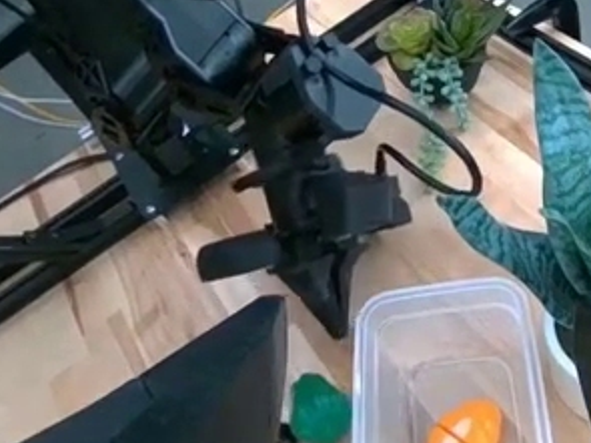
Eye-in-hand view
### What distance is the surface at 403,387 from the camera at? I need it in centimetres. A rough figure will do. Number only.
50

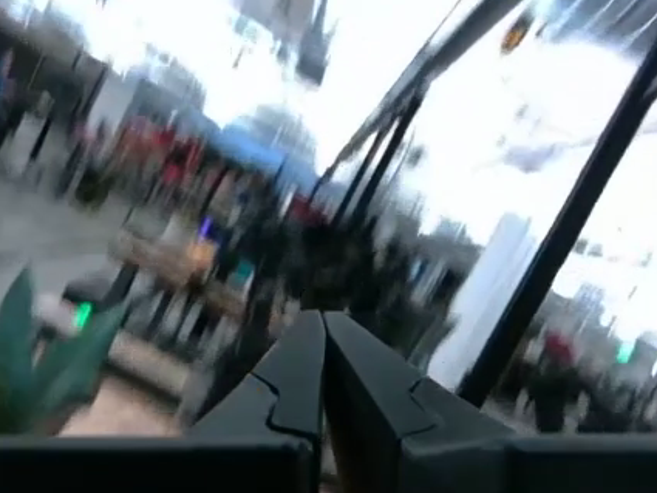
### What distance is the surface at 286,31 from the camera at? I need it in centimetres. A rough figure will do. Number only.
391

